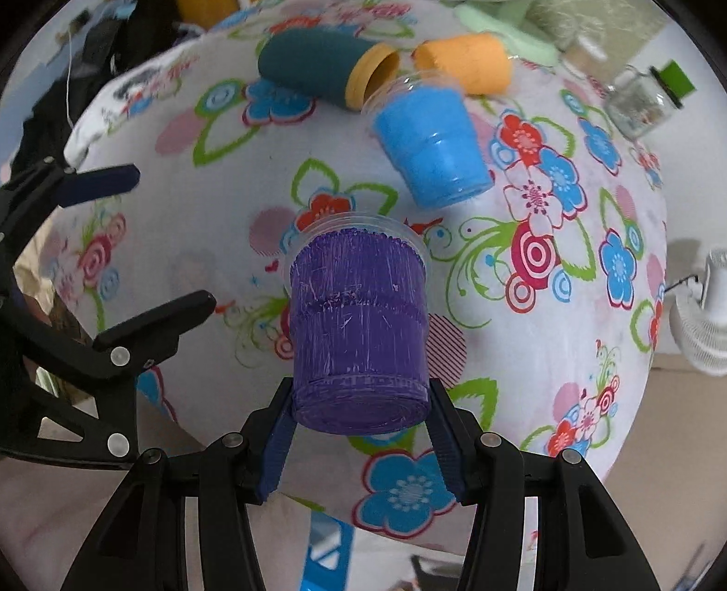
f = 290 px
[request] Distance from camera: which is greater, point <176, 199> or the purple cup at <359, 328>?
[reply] point <176, 199>
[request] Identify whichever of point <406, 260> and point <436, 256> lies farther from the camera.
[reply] point <436, 256>
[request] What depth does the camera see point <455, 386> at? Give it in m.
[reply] 0.187
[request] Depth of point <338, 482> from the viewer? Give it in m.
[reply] 0.172
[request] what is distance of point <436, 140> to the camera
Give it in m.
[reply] 0.147
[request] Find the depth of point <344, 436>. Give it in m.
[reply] 0.177
